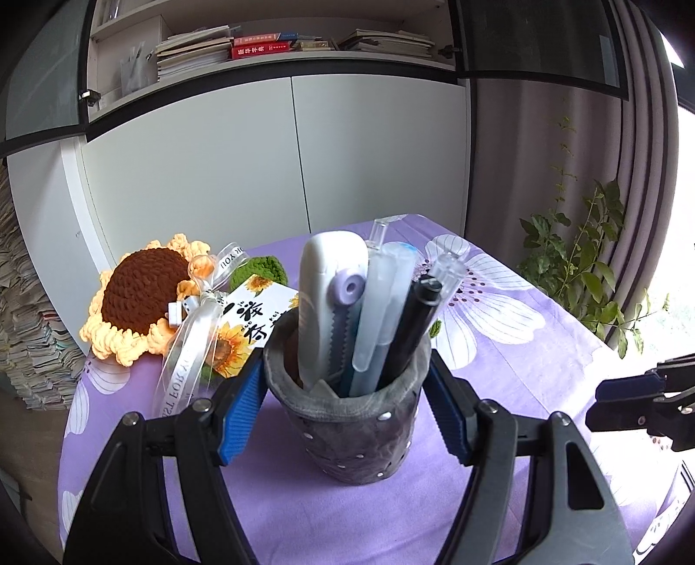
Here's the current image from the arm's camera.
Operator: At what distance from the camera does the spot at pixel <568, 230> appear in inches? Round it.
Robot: Roughly 19 inches.
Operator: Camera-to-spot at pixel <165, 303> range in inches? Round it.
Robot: Roughly 9 inches.
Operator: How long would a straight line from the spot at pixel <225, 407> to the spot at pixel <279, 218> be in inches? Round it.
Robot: Roughly 23 inches.
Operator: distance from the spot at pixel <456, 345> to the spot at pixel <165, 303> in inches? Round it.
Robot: Roughly 11 inches.
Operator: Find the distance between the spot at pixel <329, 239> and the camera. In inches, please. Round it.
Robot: Roughly 3 inches.
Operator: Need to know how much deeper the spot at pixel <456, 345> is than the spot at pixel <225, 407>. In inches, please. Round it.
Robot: Roughly 6 inches.
